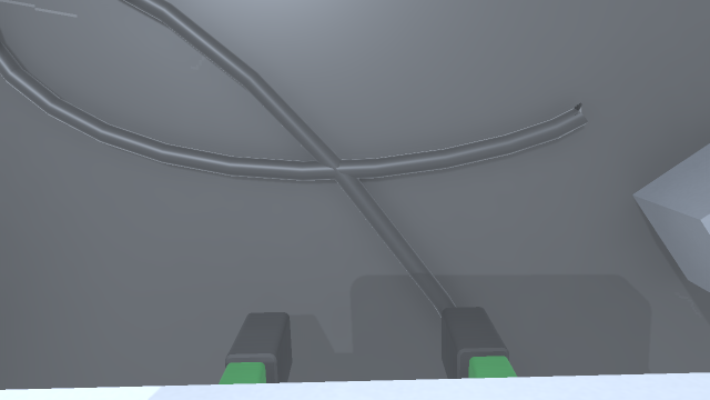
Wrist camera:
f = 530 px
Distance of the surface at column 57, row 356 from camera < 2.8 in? no
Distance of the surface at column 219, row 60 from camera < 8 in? yes
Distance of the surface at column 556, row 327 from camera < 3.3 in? no
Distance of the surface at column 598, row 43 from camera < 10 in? yes
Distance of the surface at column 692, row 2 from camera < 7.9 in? yes
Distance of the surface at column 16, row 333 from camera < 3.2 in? no
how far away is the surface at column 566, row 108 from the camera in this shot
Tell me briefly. 5.1 in from the camera.
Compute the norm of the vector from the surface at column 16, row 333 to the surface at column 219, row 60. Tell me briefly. ~3.7 in
